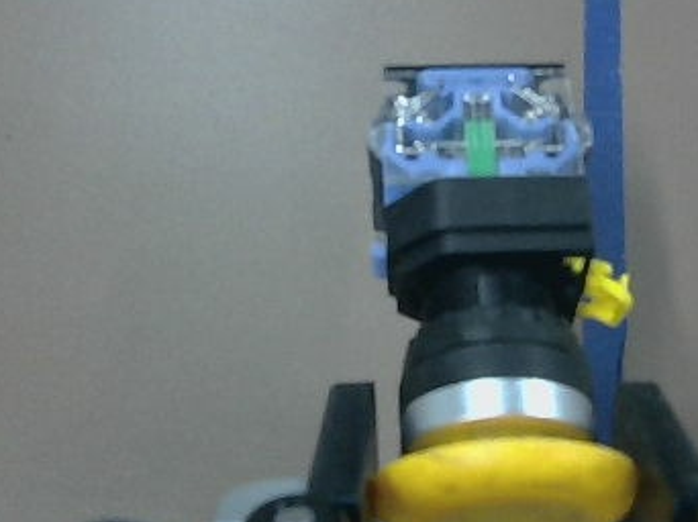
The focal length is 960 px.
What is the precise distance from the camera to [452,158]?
6.27 inches

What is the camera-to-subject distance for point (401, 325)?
0.715ft

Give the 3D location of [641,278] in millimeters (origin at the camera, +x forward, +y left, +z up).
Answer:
(217, -68, -4)

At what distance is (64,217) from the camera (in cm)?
23.9

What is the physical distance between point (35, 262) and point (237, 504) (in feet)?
0.412

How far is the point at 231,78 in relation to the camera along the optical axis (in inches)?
9.96

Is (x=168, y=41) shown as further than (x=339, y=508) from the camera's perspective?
Yes

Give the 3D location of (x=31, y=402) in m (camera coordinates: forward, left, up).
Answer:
(0.218, 0.069, -0.031)

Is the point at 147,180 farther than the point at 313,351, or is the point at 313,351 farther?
the point at 147,180

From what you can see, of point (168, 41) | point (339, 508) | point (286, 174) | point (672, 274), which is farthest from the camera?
point (168, 41)

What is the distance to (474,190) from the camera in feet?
0.498

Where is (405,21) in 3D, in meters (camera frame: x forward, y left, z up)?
(0.256, -0.015, 0.065)

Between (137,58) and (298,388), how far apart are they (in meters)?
0.104

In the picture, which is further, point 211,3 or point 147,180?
point 211,3

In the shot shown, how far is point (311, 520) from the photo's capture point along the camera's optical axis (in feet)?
0.381

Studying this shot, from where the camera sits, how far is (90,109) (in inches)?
9.95

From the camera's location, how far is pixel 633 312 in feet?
0.701

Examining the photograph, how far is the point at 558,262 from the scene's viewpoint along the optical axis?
150 millimetres

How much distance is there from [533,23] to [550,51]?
1.0cm

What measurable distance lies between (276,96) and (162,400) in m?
0.084

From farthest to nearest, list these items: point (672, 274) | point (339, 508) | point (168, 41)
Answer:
point (168, 41) → point (672, 274) → point (339, 508)

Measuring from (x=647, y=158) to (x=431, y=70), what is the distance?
8.4cm

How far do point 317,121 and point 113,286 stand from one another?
0.212ft
